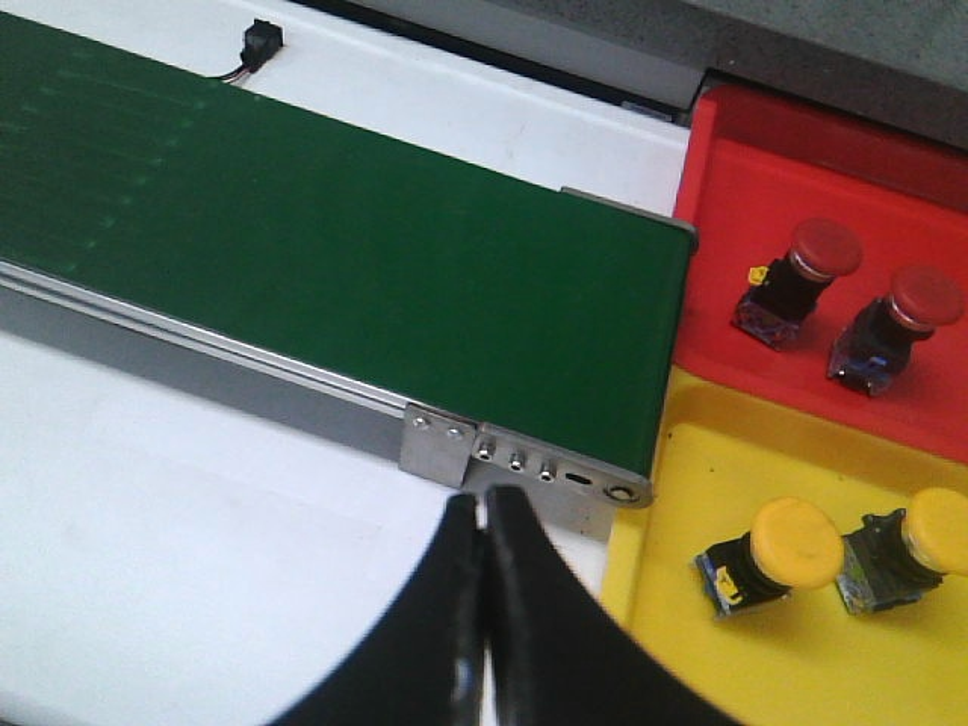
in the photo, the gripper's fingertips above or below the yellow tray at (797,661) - above
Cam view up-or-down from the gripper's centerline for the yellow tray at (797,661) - down
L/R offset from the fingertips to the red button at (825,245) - right by 18 centimeters
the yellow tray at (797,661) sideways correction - right by 15 centimeters
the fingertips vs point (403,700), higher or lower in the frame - higher
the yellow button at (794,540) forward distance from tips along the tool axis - 16 centimeters
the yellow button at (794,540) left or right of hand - right
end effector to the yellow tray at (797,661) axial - 18 centimeters
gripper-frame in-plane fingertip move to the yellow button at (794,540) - right by 12 centimeters, down by 11 centimeters
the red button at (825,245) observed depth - 39 centimeters
